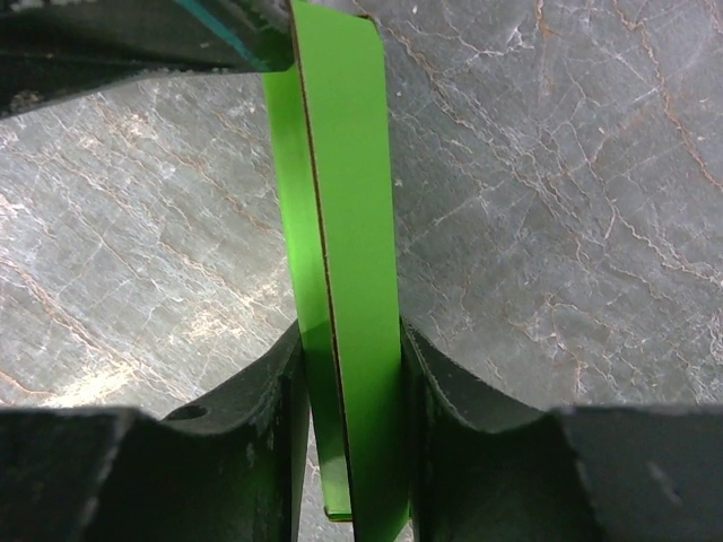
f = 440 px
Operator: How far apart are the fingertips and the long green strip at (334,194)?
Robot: Something like 69 mm.
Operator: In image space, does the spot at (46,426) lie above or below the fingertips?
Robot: In the picture, the spot at (46,426) is below the fingertips.
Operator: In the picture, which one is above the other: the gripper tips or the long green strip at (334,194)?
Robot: The long green strip at (334,194) appears above the gripper tips in the picture.
